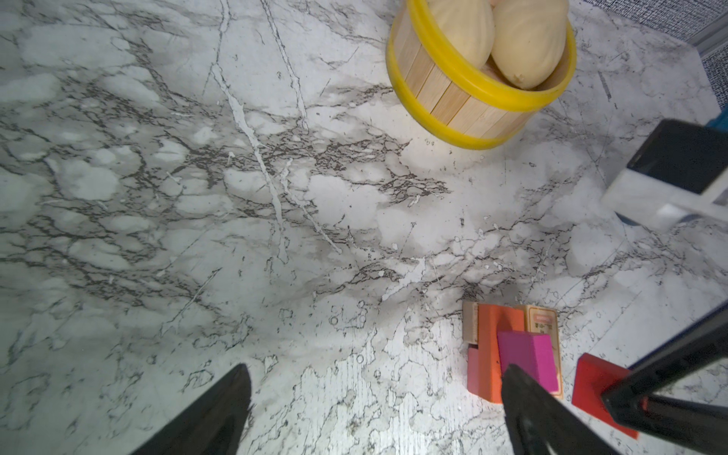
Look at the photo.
Depth reading at the surface at (246,195)?
0.183 metres
Distance between the surface at (517,63) and the surface at (469,50) please
0.053 metres
how far the surface at (246,195) from the surface at (626,345)
0.372 metres
Is the surface at (626,345) less than 0.6 metres from the camera? Return a boolean.
True
how far is it the surface at (330,432) to the surface at (353,295)
0.081 metres
Guess how far the surface at (469,50) is from the lens.
0.201 metres
in the picture how much farther away the surface at (327,90) is than the surface at (330,432)
0.059 metres
At what distance from the camera does the surface at (517,63) appear?
0.222 metres
